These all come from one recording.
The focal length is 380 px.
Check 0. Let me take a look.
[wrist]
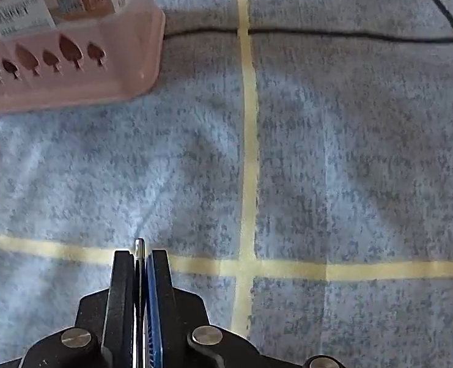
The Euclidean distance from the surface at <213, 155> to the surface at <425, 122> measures five inches.
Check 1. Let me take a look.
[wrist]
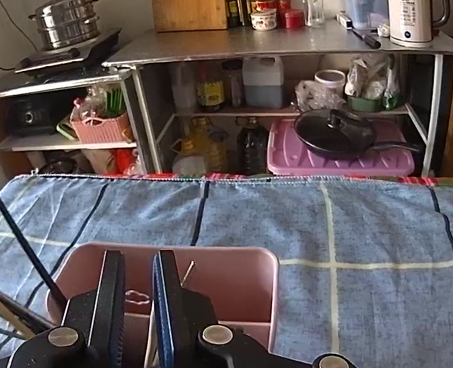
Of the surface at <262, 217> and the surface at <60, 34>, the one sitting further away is the surface at <60, 34>.
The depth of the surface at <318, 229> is eighteen inches.
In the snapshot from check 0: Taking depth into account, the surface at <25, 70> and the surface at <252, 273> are seven inches apart.
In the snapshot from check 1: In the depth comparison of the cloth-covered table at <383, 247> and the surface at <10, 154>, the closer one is the cloth-covered table at <383, 247>.
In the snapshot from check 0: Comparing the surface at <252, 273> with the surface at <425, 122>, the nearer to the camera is the surface at <252, 273>.
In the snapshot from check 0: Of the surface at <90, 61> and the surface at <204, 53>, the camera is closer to the surface at <90, 61>.
